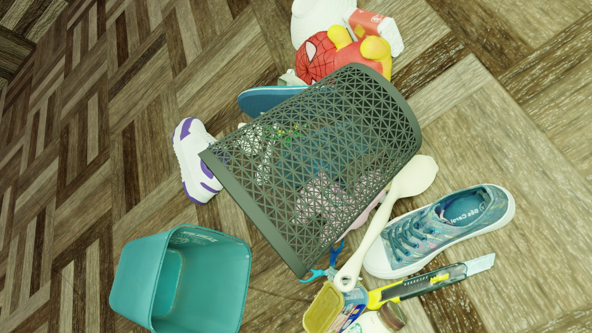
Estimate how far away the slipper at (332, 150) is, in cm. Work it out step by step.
Edge pixels: (280, 153), (375, 152)
True span parallel to the image plane ~ 16.4 cm
Span in pixels = sqrt((375 - 280)**2 + (153 - 152)**2) = 95 px
Focal length ~ 420 px
Depth = focal length * true span / span in pixels = 420 * 16.4 / 95 = 72.5 cm
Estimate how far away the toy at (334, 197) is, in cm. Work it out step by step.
Edge pixels: (296, 202), (379, 202)
True span parallel to the image plane ~ 13.7 cm
Span in pixels = 379 - 296 = 83 px
Depth = focal length * true span / span in pixels = 420 * 13.7 / 83 = 69.3 cm
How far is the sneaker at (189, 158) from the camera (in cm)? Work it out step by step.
Edge pixels: (186, 117), (207, 202)
True span parallel to the image plane ~ 20.5 cm
Span in pixels = sqrt((207 - 186)**2 + (202 - 117)**2) = 88 px
Depth = focal length * true span / span in pixels = 420 * 20.5 / 88 = 97.8 cm
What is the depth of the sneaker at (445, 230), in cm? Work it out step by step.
Edge pixels: (364, 268), (510, 192)
True span parallel to the image plane ~ 23.5 cm
Span in pixels = sqrt((510 - 364)**2 + (268 - 192)**2) = 165 px
Depth = focal length * true span / span in pixels = 420 * 23.5 / 165 = 59.8 cm
